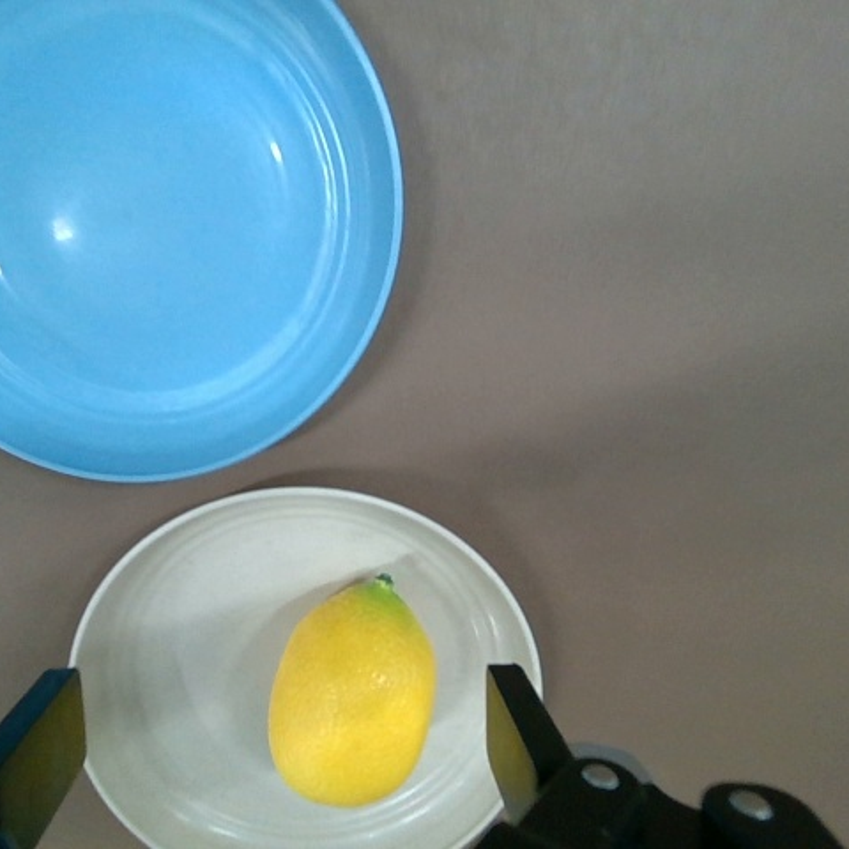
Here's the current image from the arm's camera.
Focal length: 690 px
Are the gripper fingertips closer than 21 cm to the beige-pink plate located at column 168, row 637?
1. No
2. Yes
2
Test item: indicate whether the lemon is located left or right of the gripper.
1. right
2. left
1
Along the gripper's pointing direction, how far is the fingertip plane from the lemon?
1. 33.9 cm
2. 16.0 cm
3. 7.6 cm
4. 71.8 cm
3
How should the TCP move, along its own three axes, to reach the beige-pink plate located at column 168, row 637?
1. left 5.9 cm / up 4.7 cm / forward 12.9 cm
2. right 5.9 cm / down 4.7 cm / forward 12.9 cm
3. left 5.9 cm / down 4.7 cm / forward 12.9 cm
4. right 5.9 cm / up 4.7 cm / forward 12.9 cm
3
